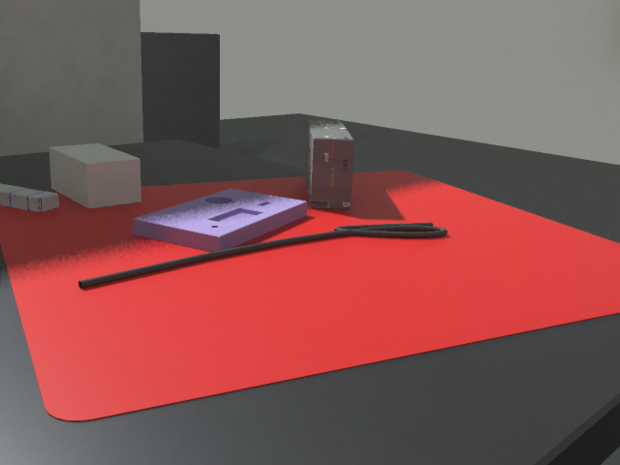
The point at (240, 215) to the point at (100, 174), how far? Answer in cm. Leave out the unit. 11.7
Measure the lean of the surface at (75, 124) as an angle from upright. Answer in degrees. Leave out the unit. 0
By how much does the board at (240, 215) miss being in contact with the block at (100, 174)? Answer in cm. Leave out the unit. 5.4
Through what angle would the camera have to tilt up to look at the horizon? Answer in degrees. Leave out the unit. 16
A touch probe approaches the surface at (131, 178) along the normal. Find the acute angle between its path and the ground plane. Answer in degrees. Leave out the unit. 0
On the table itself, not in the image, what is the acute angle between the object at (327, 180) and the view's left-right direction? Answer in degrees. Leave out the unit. 87
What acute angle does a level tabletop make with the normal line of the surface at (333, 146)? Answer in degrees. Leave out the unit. 0
